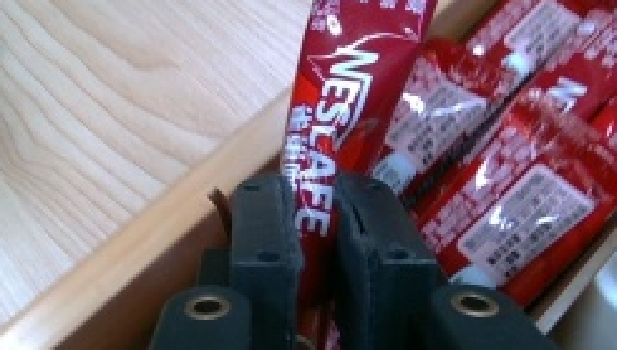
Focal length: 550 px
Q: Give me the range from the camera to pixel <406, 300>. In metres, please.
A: Roughly 0.074 m from the viewpoint.
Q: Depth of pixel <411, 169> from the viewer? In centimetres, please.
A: Estimated at 13.9 cm.
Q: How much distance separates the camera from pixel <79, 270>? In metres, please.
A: Roughly 0.118 m from the viewpoint.
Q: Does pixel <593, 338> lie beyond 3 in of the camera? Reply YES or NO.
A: YES
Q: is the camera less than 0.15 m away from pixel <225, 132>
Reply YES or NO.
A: NO
